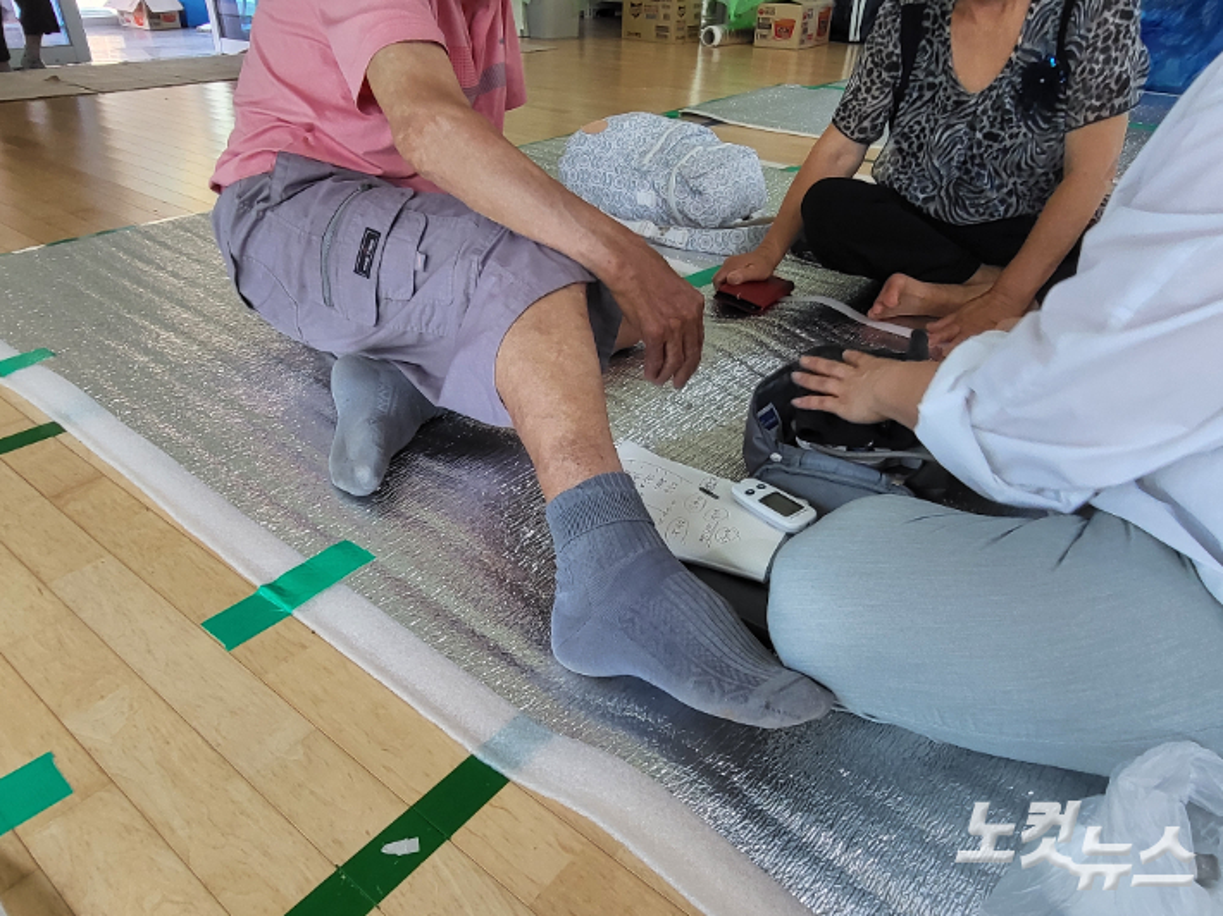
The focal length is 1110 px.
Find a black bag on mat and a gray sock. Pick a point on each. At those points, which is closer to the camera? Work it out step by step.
Black bag on mat: at (834, 446), depth ≈ 133.2 cm
Gray sock: at (658, 615), depth ≈ 103.0 cm
Comparison: 103.0 < 133.2
Closer: gray sock
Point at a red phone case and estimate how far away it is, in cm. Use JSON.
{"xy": [757, 293], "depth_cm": 184.6}
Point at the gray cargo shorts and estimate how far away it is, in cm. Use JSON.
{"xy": [391, 278], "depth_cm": 127.0}
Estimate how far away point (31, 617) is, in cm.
116.5
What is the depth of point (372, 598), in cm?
120.1
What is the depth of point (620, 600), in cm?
104.3
